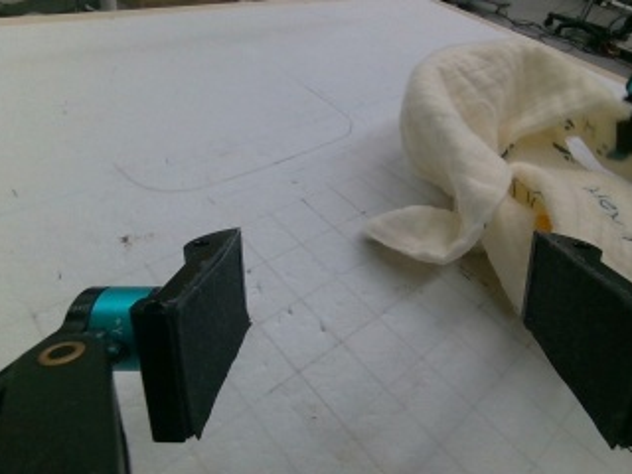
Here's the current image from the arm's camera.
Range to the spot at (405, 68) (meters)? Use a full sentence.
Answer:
In camera coordinates, the spot at (405, 68) has a depth of 0.37 m.
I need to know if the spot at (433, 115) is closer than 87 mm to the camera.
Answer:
No.
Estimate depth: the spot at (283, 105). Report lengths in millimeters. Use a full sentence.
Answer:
In this image, the depth of the spot at (283, 105) is roughly 286 mm.
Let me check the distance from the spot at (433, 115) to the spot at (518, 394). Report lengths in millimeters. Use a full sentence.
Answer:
The spot at (433, 115) and the spot at (518, 394) sit about 122 mm from each other.
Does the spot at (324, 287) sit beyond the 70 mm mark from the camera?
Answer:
Yes.
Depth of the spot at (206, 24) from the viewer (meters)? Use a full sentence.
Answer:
The camera is separated from the spot at (206, 24) by 0.37 m.
